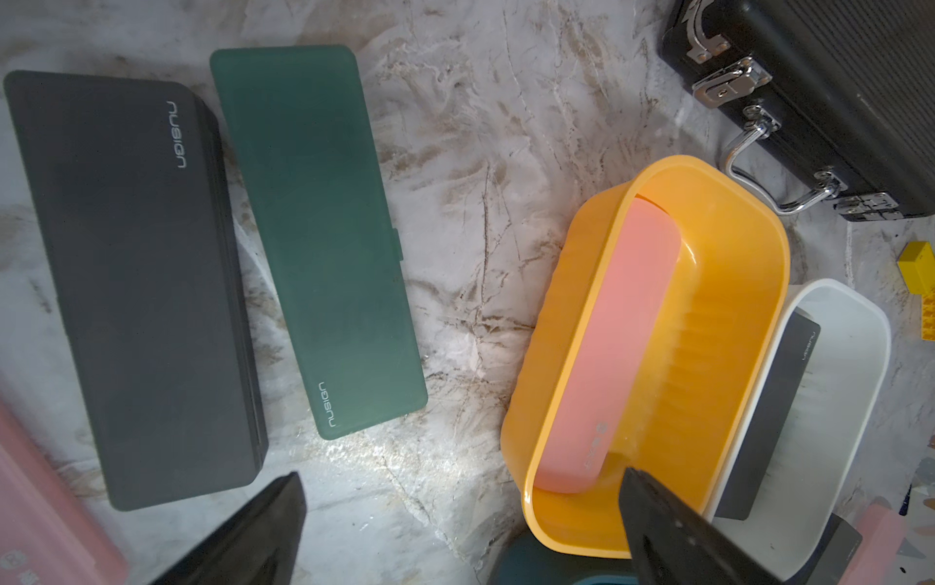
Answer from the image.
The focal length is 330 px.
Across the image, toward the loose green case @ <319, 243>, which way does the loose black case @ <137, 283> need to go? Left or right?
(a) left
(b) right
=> b
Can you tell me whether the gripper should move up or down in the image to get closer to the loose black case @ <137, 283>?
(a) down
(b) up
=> b
